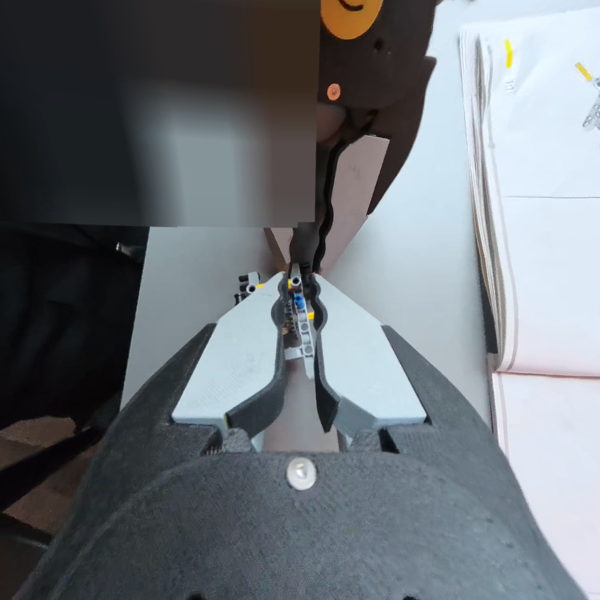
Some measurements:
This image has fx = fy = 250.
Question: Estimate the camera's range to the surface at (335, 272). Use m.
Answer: 0.196 meters

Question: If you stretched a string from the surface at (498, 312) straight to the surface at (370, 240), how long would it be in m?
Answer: 0.098 meters

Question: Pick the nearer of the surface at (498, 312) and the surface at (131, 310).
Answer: The surface at (498, 312)

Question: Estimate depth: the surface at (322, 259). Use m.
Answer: 0.169 meters

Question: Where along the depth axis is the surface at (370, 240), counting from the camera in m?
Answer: 0.194 meters

